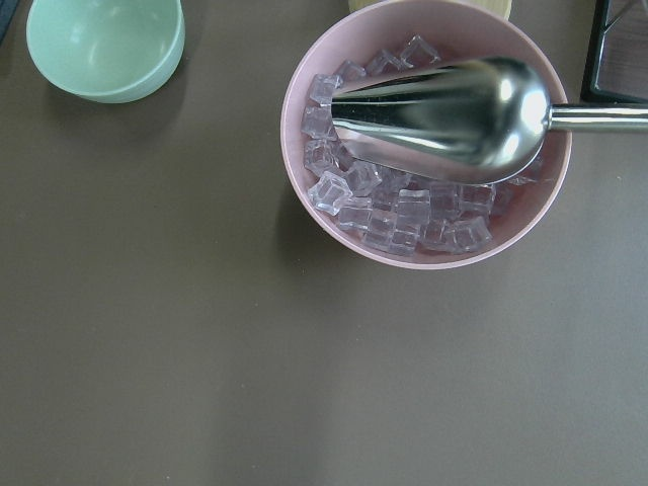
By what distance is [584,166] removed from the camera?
1.345 feet

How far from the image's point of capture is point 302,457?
38.4 centimetres

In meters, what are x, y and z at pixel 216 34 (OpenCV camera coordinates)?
(-0.105, -0.200, 0.453)

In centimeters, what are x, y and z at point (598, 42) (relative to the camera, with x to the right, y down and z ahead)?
(24.8, -18.1, 42.2)

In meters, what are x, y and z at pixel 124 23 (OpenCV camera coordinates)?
(-0.193, -0.209, 0.448)

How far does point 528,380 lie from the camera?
1.259 ft

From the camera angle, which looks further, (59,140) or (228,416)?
(59,140)

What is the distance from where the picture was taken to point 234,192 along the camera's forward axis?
425 millimetres

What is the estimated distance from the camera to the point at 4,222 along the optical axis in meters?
0.433

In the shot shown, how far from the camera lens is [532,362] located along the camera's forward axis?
1.266 feet

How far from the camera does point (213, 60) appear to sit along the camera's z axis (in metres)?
0.448

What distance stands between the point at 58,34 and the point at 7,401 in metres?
0.328

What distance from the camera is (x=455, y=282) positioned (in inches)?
15.76

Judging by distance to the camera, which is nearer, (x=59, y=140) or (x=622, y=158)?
(x=622, y=158)

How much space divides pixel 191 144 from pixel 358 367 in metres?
0.252

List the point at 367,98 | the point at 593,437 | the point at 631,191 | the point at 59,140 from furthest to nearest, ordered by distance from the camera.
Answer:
1. the point at 59,140
2. the point at 631,191
3. the point at 593,437
4. the point at 367,98

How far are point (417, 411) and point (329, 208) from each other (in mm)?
183

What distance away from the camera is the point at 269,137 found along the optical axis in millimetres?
432

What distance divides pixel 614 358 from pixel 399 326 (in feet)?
0.577

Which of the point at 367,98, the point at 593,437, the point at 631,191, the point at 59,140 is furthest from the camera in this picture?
the point at 59,140

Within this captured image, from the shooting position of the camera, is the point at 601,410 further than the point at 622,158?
No

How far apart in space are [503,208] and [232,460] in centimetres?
30.0

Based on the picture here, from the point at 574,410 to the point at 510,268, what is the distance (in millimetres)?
123
